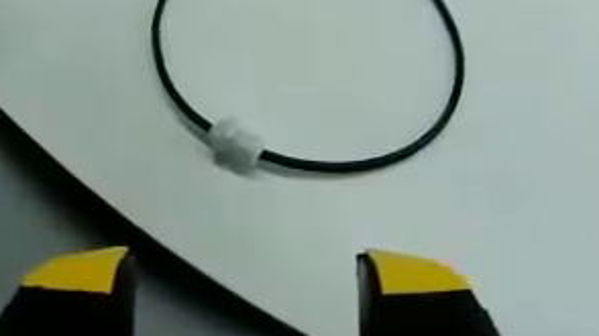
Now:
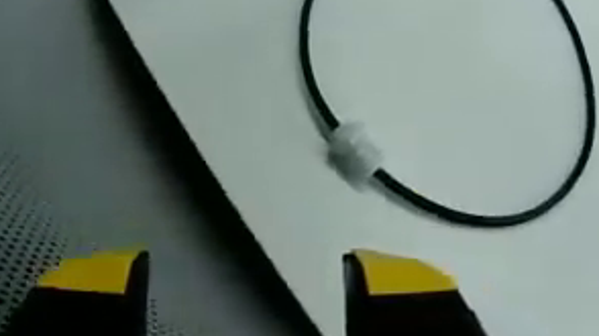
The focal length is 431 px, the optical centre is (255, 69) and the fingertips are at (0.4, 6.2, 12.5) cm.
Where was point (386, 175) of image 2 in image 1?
[271, 154]
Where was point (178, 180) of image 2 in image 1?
[89, 228]
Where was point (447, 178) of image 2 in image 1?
[326, 138]
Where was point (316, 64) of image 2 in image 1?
[177, 79]
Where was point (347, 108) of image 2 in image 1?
[216, 110]
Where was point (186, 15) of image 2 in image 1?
[47, 71]
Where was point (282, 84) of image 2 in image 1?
[151, 105]
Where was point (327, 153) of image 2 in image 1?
[211, 155]
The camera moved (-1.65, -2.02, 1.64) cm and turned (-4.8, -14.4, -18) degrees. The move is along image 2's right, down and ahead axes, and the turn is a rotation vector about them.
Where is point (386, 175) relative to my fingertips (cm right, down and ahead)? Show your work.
In image 1: (271, 154)
Lens distortion: too large to triangulate
Depth by eye ≈ 23.2 cm
Right of the camera ≈ 7.5 cm
Down from the camera ≈ 6.0 cm
Offset = (right, down, depth) - fingertips = (7.5, 6.0, 23.2) - (0.4, 6.2, 12.5) = (7.1, -0.2, 10.7) cm
If I closed now, would that point be between the fingertips? no
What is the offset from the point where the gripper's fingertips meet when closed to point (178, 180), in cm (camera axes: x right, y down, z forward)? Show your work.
In image 1: (89, 228)
Lens distortion: too large to triangulate
Depth by eye ≈ 26.0 cm
Right of the camera ≈ -4.8 cm
Down from the camera ≈ 6.9 cm
Offset = (right, down, depth) - fingertips = (-4.8, 6.9, 26.0) - (0.4, 6.2, 12.5) = (-5.2, 0.7, 13.5) cm
If I closed now, would that point be between the fingertips? no
